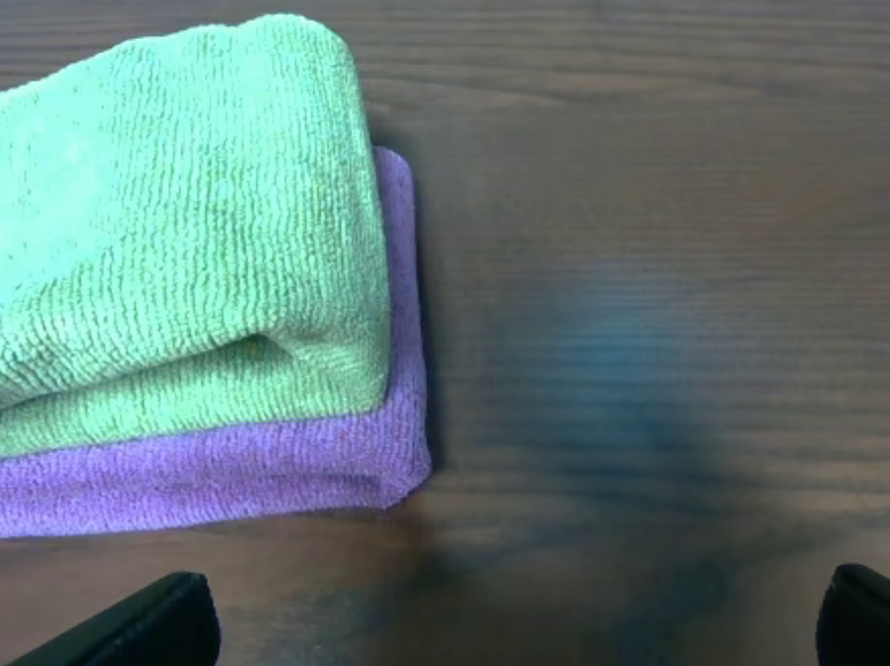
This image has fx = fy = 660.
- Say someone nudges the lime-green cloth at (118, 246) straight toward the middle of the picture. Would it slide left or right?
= right
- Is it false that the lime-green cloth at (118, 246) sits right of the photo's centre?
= yes
